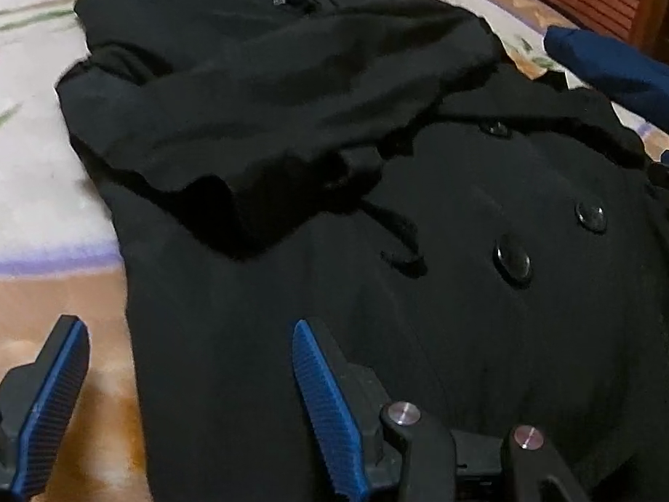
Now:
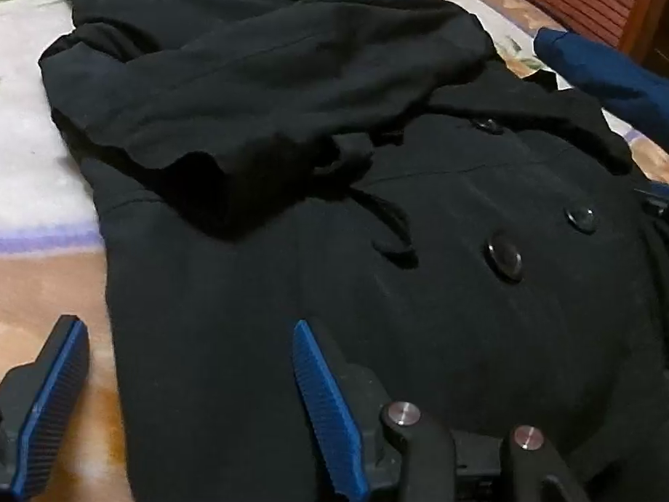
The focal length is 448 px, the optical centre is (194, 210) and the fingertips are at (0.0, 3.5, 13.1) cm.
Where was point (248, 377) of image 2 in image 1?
[261, 387]
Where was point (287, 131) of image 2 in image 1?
[296, 148]
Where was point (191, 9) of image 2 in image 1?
[202, 28]
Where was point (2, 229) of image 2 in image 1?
[26, 252]
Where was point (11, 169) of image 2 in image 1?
[32, 194]
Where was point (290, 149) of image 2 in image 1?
[299, 166]
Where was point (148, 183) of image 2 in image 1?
[164, 206]
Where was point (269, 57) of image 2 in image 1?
[278, 75]
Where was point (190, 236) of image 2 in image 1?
[204, 255]
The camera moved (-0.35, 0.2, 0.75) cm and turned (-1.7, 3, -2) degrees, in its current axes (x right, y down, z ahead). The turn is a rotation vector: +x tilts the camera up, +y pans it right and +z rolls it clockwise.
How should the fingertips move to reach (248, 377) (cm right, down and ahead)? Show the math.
Same point in image 1: (261, 387)
Lens distortion: small
Corrected for the turn = (261, 387) rotated by (1.7, -3, 2) degrees = (231, 373)
Disparity in x = 231 - 248 = -17 px
Pixels from centre = 231 - 194 = 37 px
Depth = (focal length × move right - pixels from centre × move ahead) / disparity = (448 × (-0.35) - 37 × 0.75) / (-17) = (-156.8 - 27.75) / (-17) = -184.55 / (-17) = 10.9 cm
Right of the camera ≈ 1.4 cm
Down from the camera ≈ 4.3 cm
From the fingertips = (right, down, depth) - fingertips = (1.4, 4.3, 10.9) - (0.0, 3.5, 13.1) = (1.4, 0.8, -2.2) cm
If I closed now, would that point be between the fingertips? yes
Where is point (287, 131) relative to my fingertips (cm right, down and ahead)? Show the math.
Same point in image 1: (296, 148)
Lens distortion: small
Corrected for the turn = (296, 148) rotated by (1.7, -3, 2) degrees = (274, 138)
Disparity in x = 274 - 287 = -13 px
Pixels from centre = 274 - 194 = 80 px
Depth = (focal length × move right - pixels from centre × move ahead) / disparity = (448 × (-0.35) - 80 × 0.75) / (-13) = (-156.8 - 60) / (-13) = -216.8 / (-13) = 16.7 cm
Right of the camera = (x - centre x) × depth / focal length = (287 - 194) × 16.7 / 448 = 3.5 cm
Down from the camera = (y - centre y) × depth / focal length = (131 - 210) × 16.7 / 448 = -2.9 cm
From the fingertips = (right, down, depth) - fingertips = (3.5, -2.9, 16.7) - (0.0, 3.5, 13.1) = (3.5, -6.4, 3.6) cm
If I closed now, would that point be between the fingertips? no
